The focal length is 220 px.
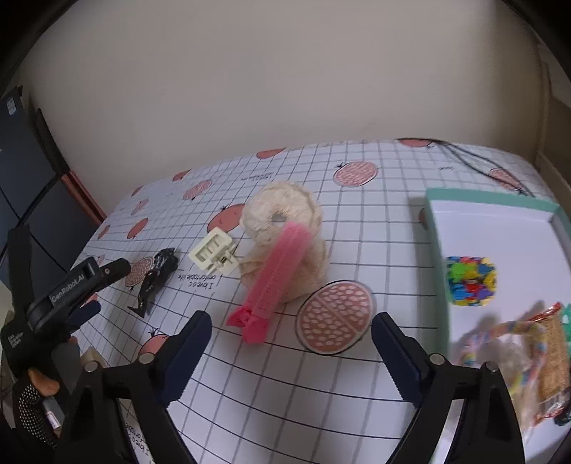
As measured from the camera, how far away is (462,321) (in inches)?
5.11

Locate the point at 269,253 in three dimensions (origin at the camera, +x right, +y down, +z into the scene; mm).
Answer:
(-18, 2, 196)

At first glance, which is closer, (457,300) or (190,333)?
(190,333)

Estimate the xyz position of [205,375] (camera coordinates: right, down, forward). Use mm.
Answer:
(-78, 114, 170)

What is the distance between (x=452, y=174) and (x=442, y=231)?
0.428ft

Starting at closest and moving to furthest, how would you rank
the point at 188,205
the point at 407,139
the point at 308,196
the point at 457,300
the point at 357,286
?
the point at 457,300 → the point at 357,286 → the point at 308,196 → the point at 407,139 → the point at 188,205

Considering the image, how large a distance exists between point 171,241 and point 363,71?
1.520 feet

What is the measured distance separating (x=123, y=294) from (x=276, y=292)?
294 millimetres

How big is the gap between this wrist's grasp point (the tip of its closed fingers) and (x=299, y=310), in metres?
0.06

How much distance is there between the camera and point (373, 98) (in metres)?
0.32

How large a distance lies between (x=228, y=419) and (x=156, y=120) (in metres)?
0.73

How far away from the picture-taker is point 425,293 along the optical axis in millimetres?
160

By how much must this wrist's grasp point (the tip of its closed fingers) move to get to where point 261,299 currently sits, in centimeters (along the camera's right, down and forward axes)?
(-2.3, 0.1, 4.1)

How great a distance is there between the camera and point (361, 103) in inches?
13.39

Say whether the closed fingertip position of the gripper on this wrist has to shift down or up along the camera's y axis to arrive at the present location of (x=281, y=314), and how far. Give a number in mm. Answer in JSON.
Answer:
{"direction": "down", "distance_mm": 20}

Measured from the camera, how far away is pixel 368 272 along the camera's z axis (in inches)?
7.60

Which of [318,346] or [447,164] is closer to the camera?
[318,346]

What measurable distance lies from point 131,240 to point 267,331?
420mm

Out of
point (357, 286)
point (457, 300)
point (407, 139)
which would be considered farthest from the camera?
point (407, 139)

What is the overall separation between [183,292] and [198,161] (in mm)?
465

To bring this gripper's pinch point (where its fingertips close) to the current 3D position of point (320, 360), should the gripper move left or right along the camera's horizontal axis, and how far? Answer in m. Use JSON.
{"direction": "right", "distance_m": 0.023}

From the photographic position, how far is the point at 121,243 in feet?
1.37

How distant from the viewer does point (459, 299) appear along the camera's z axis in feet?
0.40

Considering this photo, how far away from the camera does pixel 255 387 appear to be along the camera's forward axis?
154 millimetres

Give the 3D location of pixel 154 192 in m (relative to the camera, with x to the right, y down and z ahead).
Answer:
(-0.404, -0.177, 0.551)

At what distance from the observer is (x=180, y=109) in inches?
17.40
